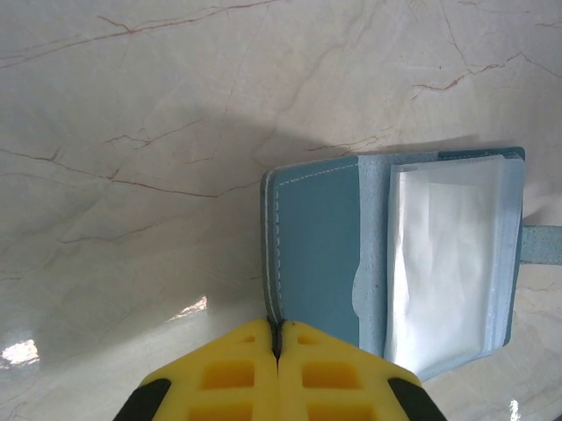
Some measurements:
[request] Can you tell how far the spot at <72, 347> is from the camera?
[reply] 9.9 cm
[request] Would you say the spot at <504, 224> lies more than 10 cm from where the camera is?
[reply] yes
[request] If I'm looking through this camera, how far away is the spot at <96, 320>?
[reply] 10.1 cm
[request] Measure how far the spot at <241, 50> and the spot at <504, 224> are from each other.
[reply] 14.0 cm
